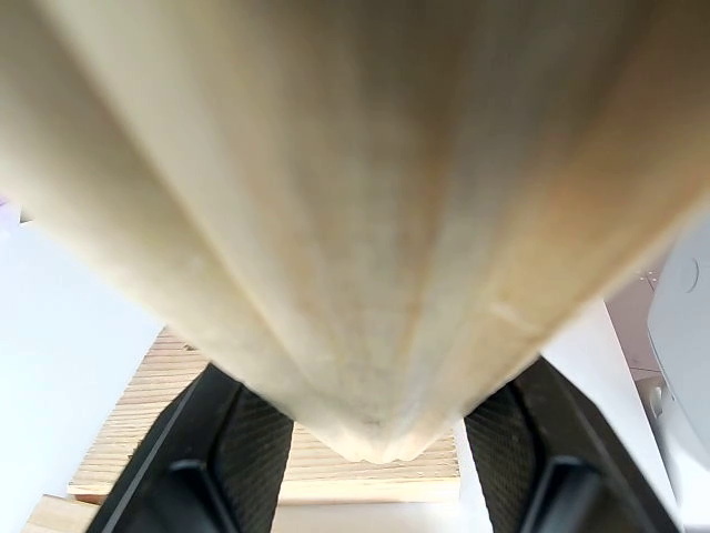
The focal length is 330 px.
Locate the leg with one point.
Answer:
[366, 222]

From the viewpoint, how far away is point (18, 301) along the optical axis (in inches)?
14.61

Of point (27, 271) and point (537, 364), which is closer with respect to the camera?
point (537, 364)

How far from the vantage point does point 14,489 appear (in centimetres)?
22.2

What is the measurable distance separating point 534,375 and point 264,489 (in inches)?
2.29

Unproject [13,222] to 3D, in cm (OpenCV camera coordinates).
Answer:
(-53.8, -10.1, 50.9)

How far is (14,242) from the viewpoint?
0.467 m

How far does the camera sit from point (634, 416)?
0.761 feet

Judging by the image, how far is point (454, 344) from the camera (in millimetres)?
69

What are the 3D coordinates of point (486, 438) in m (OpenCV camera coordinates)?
(0.025, 0.031, 0.071)

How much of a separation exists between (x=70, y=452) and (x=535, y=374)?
1.045 feet

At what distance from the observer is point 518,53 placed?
0.082 m

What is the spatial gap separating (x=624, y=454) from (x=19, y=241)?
2.224ft

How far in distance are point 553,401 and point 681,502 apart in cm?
22.9

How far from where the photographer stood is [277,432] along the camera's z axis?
71 millimetres

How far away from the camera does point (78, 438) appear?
0.249m

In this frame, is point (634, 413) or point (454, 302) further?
point (634, 413)
